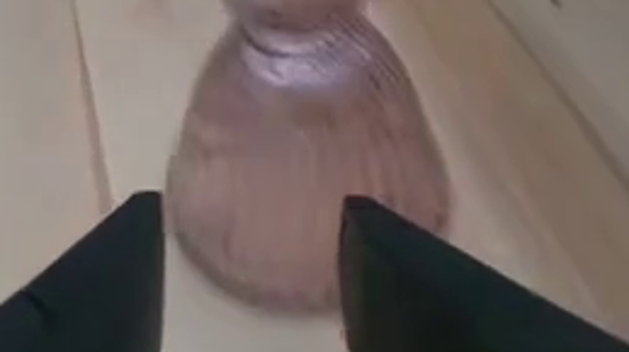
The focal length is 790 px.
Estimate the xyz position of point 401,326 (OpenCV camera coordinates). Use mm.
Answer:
(8, 15, 83)

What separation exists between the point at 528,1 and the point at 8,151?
0.155m

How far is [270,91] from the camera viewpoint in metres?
0.157

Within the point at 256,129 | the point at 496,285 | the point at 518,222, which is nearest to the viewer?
the point at 496,285

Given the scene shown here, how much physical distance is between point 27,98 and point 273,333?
10.0 centimetres

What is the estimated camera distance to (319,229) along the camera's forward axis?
17.3cm

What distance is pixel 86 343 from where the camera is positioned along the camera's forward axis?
0.212 feet

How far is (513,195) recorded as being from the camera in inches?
7.85

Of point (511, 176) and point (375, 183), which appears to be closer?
point (375, 183)

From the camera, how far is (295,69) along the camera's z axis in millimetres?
151

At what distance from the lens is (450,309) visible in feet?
0.245

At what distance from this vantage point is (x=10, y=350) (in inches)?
2.44

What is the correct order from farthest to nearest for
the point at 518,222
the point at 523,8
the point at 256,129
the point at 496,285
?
the point at 523,8
the point at 518,222
the point at 256,129
the point at 496,285

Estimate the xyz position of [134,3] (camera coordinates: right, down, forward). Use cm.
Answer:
(-5.7, -5.4, 24.0)

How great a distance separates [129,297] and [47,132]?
0.149 m

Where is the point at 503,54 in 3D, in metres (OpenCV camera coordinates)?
(0.051, -0.034, 0.227)

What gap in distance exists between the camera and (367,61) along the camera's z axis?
158mm

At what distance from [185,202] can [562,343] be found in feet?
0.432

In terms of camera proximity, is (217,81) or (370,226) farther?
(217,81)

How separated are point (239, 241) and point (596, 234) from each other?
8.1 cm

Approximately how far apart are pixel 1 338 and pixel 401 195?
12.7 centimetres

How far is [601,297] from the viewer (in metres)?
0.185

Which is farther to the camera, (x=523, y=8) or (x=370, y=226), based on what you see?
(x=523, y=8)
